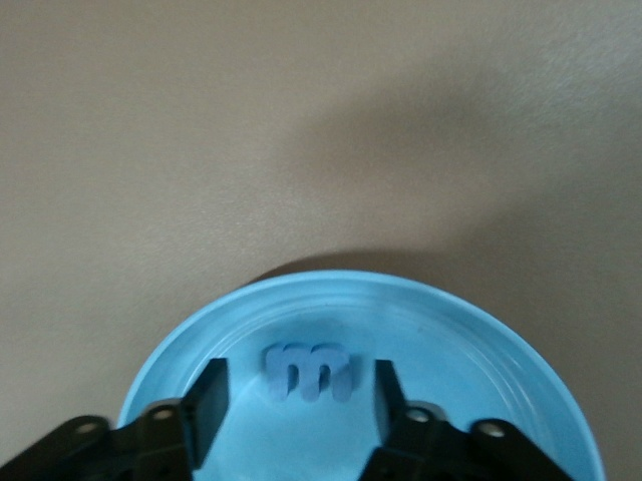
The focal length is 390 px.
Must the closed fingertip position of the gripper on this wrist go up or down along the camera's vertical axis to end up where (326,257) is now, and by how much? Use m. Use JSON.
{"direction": "up", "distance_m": 0.057}

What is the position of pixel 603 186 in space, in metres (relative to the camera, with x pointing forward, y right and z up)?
(0.154, 0.112, 0.023)

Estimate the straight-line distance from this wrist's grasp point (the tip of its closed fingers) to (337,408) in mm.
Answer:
25

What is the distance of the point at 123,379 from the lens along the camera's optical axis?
0.635 feet

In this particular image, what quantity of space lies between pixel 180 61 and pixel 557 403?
205 mm

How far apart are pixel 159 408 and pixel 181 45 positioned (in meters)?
0.144

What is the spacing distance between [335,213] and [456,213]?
51 mm

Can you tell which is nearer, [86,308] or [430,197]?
[430,197]

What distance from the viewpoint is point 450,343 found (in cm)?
16.2

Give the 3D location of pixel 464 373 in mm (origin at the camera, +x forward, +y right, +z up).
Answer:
(165, 60, -55)

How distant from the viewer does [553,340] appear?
6.52 inches

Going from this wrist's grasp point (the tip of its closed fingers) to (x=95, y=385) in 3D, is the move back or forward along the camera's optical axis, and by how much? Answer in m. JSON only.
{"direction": "forward", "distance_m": 0.032}

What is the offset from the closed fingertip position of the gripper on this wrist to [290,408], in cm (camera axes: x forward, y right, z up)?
(1.7, -0.5, -1.4)

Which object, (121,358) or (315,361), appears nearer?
(315,361)

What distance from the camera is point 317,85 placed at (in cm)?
16.2

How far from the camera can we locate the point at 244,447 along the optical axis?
186mm

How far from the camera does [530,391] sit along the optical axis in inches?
5.95

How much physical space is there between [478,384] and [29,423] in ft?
0.747

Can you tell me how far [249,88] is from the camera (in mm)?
165

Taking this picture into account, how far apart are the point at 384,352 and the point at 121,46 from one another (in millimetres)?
177

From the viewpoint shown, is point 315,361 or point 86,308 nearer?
point 315,361

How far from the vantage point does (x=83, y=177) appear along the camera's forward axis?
0.180m

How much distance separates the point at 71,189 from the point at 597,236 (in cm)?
23.3

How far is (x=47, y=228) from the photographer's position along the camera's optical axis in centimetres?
18.6

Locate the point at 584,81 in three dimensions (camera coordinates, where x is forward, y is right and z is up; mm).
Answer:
(150, 101, 63)
